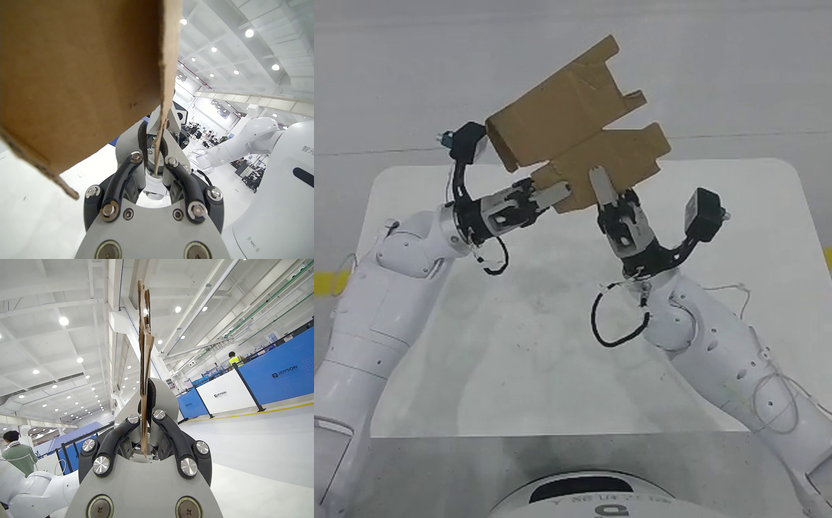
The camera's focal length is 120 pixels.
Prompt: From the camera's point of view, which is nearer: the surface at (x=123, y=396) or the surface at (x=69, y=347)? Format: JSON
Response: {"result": "surface at (x=69, y=347)"}

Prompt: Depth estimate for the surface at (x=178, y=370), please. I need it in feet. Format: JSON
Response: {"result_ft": 19.6}

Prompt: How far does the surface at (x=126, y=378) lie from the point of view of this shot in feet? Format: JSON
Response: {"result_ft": 21.5}

